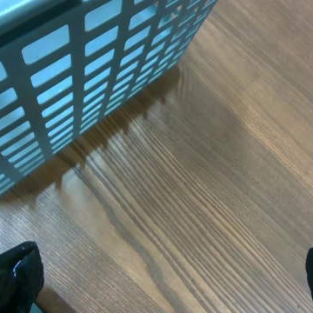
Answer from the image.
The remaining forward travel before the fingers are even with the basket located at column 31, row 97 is 10 cm.
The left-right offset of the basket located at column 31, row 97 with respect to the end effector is 9 cm left.
